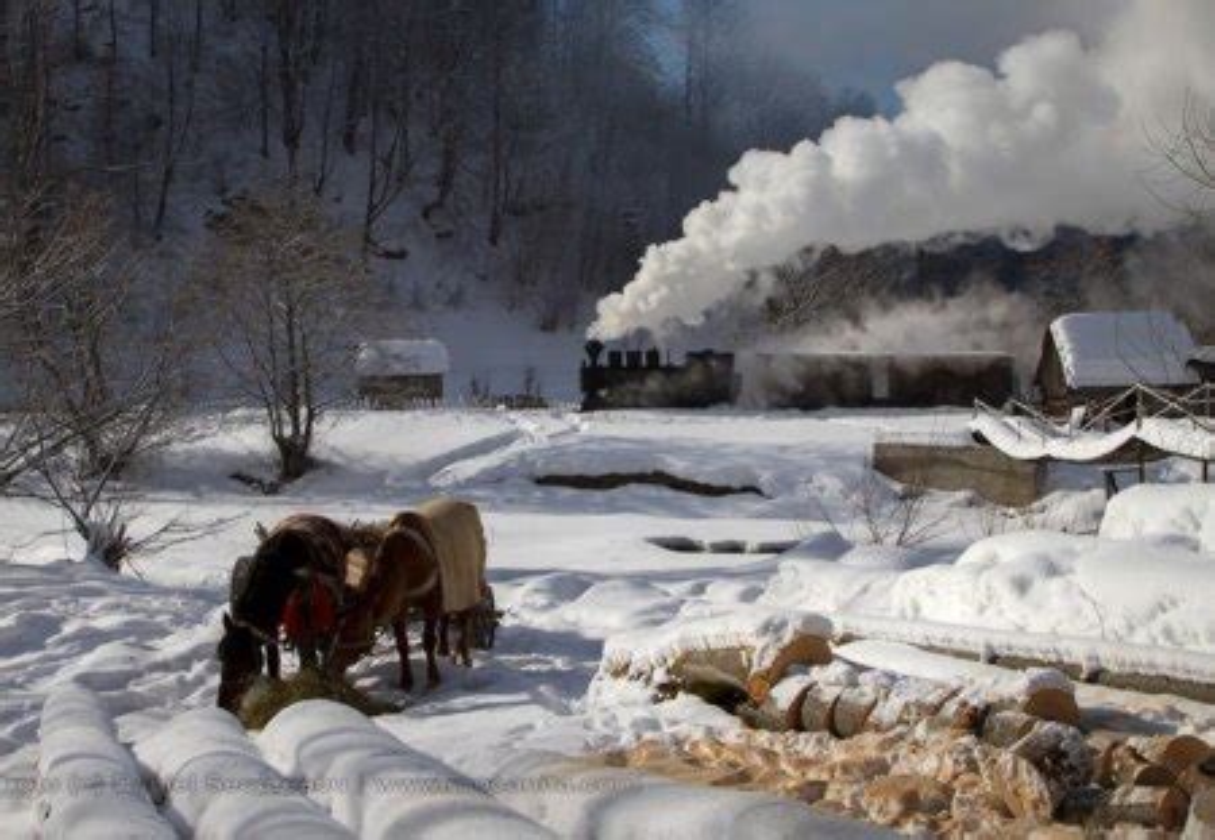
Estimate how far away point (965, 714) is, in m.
7.332
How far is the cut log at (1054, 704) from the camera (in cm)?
731.2
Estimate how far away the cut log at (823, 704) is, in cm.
826.6
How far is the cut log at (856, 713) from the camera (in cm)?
804.7
